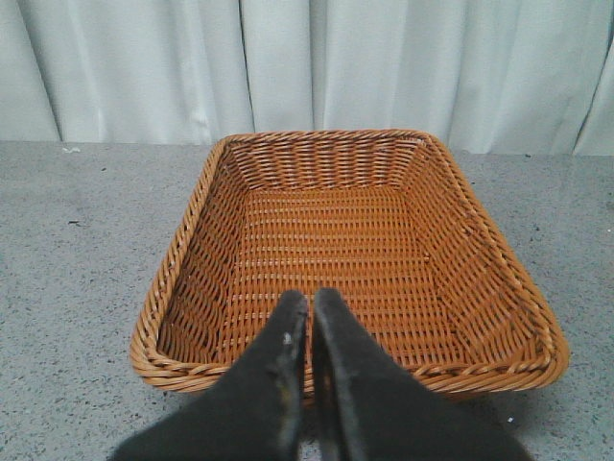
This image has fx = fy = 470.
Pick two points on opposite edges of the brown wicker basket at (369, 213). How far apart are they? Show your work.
Real span ≈ 24.2 cm
Edges: (165, 258), (520, 264)
Span in the image = √((520 - 165)² + (264 - 258)²) = 355 px
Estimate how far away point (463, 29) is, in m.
0.58
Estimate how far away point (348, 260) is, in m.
0.41
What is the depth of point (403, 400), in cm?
6.5
